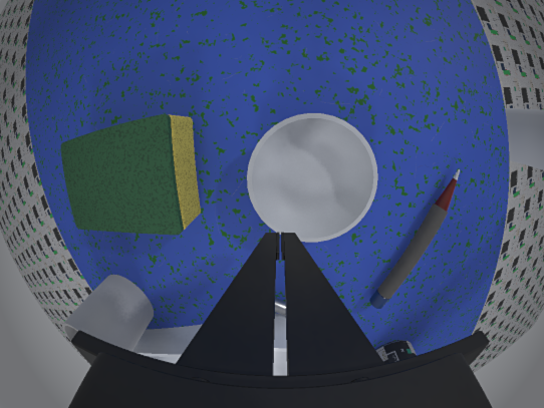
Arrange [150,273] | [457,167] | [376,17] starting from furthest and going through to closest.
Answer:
[150,273], [457,167], [376,17]

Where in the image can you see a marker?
(416, 247)

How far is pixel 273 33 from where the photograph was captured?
0.120 m

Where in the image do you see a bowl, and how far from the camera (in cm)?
[312,176], 14.7 cm

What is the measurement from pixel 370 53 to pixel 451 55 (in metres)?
0.082

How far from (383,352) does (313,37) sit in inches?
12.76

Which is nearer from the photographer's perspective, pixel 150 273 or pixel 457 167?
pixel 457 167

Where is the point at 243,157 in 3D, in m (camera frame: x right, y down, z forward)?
(-0.020, -0.032, 0.150)

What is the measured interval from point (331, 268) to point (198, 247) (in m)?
0.114

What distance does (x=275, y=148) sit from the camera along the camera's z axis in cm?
13.8

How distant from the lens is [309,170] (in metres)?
0.146

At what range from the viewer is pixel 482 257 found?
164mm

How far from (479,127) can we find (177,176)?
0.250 meters

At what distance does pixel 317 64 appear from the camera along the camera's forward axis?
0.126 metres

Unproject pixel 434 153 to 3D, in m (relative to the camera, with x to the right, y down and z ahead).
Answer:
(0.129, -0.041, 0.138)

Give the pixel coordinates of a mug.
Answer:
[112,313]

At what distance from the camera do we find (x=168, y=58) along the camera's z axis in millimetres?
128

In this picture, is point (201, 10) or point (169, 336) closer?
point (201, 10)

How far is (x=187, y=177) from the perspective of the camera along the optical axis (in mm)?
138

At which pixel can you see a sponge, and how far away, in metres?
(133,176), 0.118 metres

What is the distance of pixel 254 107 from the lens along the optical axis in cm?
13.9
